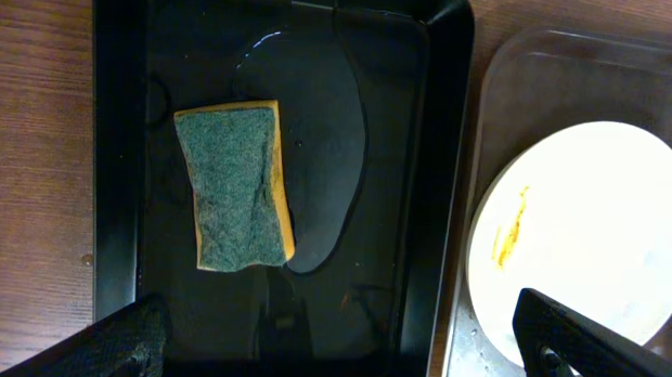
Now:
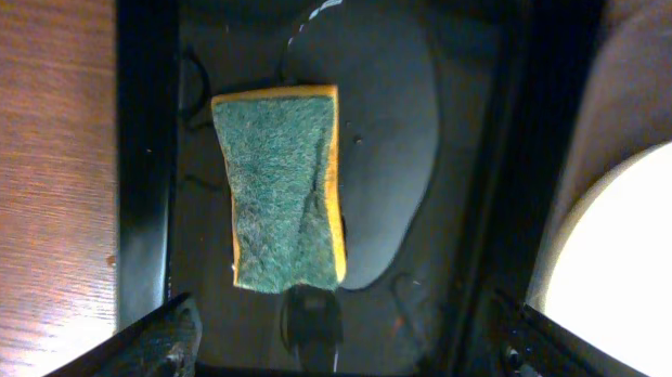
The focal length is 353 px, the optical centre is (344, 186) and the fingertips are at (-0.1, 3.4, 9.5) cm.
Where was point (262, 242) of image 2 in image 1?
[220, 228]
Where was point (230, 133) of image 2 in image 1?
[190, 139]
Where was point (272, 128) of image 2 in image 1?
[225, 134]
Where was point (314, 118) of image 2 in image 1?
[259, 125]
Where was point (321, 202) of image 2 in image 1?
[268, 193]
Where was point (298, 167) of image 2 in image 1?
[247, 165]
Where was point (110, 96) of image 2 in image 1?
[85, 114]
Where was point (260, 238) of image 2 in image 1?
[218, 225]
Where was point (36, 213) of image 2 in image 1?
[15, 219]
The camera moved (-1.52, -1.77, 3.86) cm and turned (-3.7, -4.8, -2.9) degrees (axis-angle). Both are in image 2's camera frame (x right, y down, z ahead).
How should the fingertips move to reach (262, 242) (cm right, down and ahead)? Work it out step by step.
Match in image 1: (220, 228)
Lens distortion: small
Corrected for the turn = (220, 228) rotated by (3.7, 4.8, 2.9) degrees = (252, 199)
Disparity in y = 199 - 242 = -43 px
Pixels from centre = 199 - 186 = 13 px
Depth = (focal length · move down - pixels from centre · move ahead) / disparity = (353 · (-1.77) - 13 · 3.86) / (-43) = (-624.81 - 50.18) / (-43) = -674.99 / (-43) = 15.7 cm
Right of the camera = (x - centre x) · depth / focal length = (262 - 344) · 15.7 / 353 = -3.6 cm
Down from the camera = (y - centre y) · depth / focal length = (242 - 186) · 15.7 / 353 = 2.5 cm
From the fingertips = (right, down, depth) - fingertips = (-3.6, 2.5, 15.7) - (-0.1, 3.4, 9.5) = (-3.5, -0.9, 6.2) cm
Between the fingers? no
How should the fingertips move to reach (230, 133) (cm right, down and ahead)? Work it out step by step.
Match in image 1: (190, 139)
Lens distortion: small
Corrected for the turn = (190, 139) rotated by (3.7, 4.8, 2.9) degrees = (226, 111)
Disparity in y = 111 - 133 = -22 px
Pixels from centre = 111 - 186 = -75 px
Depth = (focal length · move down - pixels from centre · move ahead) / disparity = (353 · (-1.77) - (-75) · 3.86) / (-22) = (-624.81 - (-289.5)) / (-22) = -335.31 / (-22) = 15.2 cm
Right of the camera = (x - centre x) · depth / focal length = (230 - 344) · 15.2 / 353 = -4.9 cm
Down from the camera = (y - centre y) · depth / focal length = (133 - 186) · 15.2 / 353 = -2.3 cm
From the fingertips = (right, down, depth) - fingertips = (-4.9, -2.3, 15.2) - (-0.1, 3.4, 9.5) = (-4.8, -5.7, 5.7) cm
Between the fingers? no
